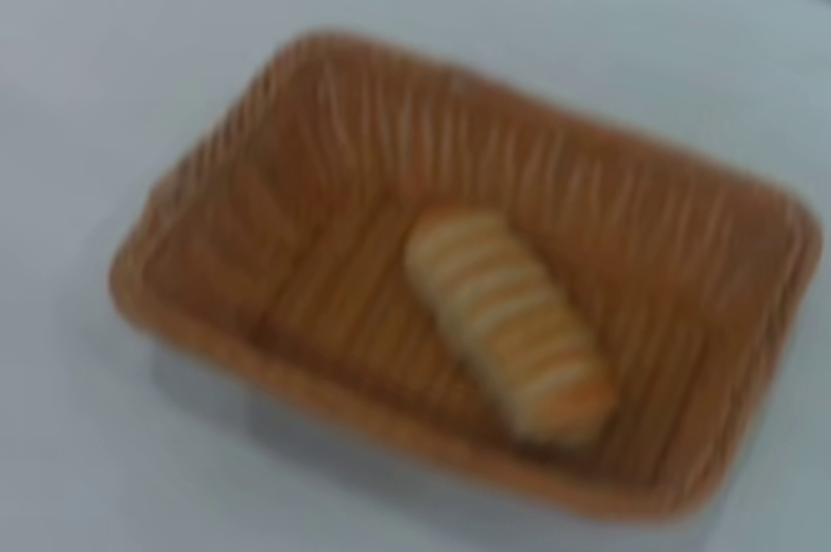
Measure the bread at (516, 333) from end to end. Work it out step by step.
Actual size: about 14.6 cm
Endpoints: (431, 213), (594, 441)
Size in the image = sqrt((594 - 431)^2 + (441 - 213)^2) = 280 px
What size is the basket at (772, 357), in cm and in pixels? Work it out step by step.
Actual size: about 29.3 cm
Endpoints: (177, 166), (767, 383)
Size in the image = sqrt((767 - 177)^2 + (383 - 166)^2) = 629 px
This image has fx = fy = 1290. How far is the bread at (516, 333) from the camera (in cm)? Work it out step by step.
Distance = focal length * actual size / size in the image = 1290 * 14.6 / 280 = 67.3 cm
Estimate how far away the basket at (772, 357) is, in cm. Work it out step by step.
Distance = focal length * actual size / size in the image = 1290 * 29.3 / 629 = 60.1 cm
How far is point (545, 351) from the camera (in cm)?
60.9
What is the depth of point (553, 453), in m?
0.64
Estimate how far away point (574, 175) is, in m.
0.66
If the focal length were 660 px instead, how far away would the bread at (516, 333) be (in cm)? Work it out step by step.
Distance = focal length * actual size / size in the image = 660 * 14.6 / 280 = 34.4 cm
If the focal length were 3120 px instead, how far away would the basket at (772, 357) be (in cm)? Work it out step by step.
Distance = focal length * actual size / size in the image = 3120 * 29.3 / 629 = 145.3 cm
